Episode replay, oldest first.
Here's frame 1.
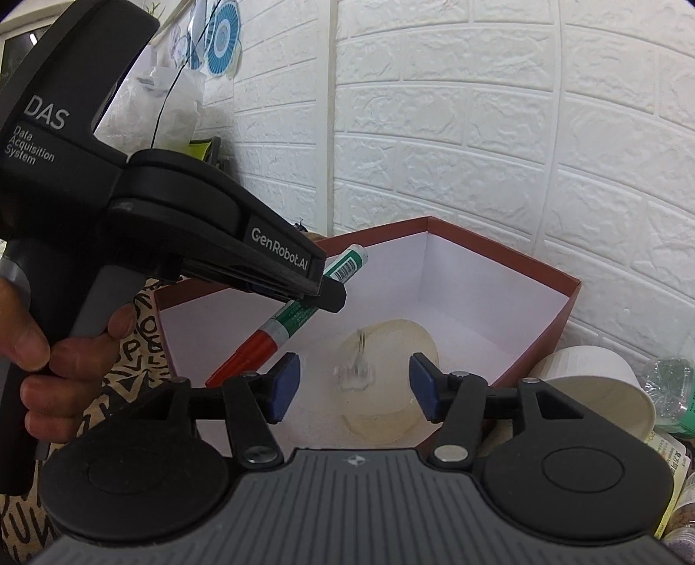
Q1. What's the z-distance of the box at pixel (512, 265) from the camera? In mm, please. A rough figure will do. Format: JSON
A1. {"result_mm": 280}

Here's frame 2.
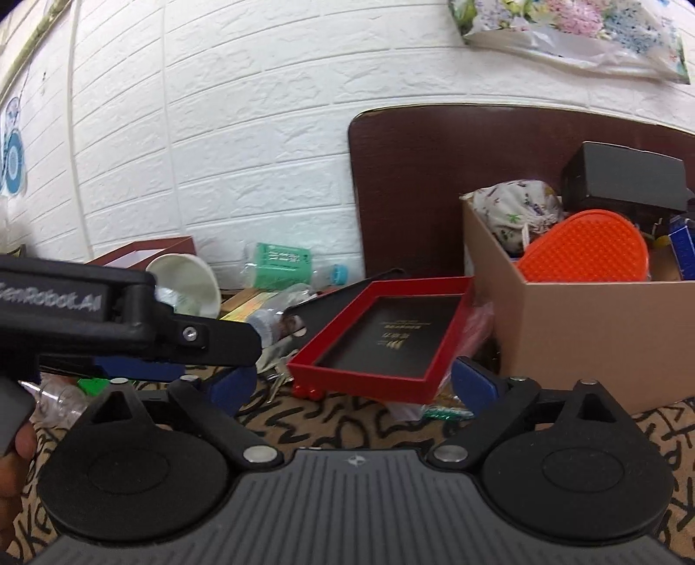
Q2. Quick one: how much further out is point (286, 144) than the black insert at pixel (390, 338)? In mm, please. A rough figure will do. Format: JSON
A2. {"result_mm": 209}

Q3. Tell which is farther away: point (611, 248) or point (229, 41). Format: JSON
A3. {"result": "point (229, 41)"}

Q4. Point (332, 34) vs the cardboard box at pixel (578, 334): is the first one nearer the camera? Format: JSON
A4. {"result": false}

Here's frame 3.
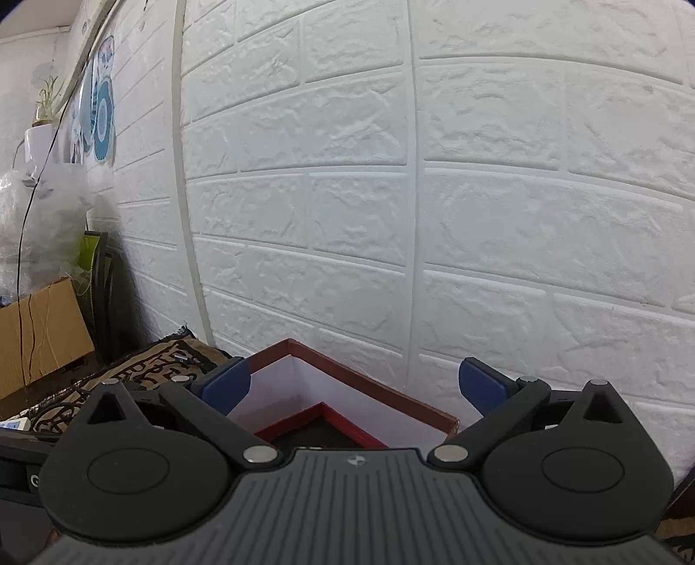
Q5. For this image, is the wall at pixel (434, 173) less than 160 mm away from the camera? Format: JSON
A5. {"result": false}

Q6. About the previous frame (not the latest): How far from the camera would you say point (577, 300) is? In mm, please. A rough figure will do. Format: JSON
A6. {"result_mm": 144}

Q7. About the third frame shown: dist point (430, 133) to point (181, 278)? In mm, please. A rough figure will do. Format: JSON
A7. {"result_mm": 436}

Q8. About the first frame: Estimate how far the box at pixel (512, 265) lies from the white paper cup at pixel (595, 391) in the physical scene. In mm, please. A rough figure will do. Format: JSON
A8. {"result_mm": 158}

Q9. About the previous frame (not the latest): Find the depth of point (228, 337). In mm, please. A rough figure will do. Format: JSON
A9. {"result_mm": 110}

